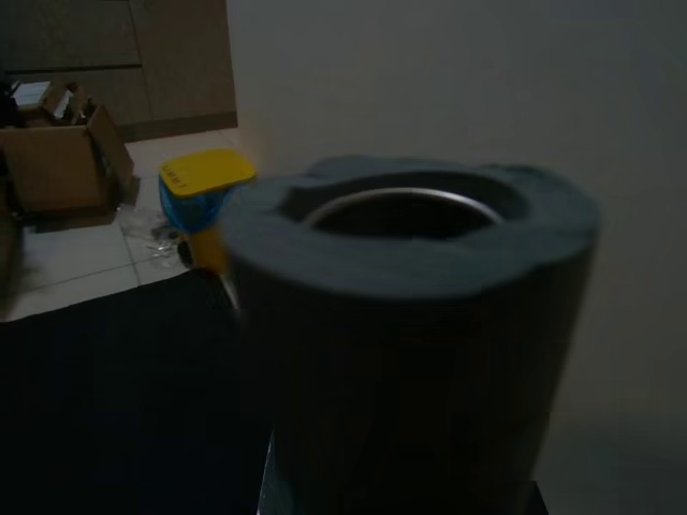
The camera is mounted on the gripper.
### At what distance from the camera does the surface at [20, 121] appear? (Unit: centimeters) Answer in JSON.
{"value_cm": 119.1}

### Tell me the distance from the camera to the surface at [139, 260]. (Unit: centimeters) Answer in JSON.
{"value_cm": 119.2}

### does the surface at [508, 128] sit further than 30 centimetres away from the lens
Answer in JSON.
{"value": true}

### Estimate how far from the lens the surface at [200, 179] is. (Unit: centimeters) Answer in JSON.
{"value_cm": 105.9}

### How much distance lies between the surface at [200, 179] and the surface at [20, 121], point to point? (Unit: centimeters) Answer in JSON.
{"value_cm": 58.0}

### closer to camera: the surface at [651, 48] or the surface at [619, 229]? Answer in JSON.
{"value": "surface at [651, 48]"}

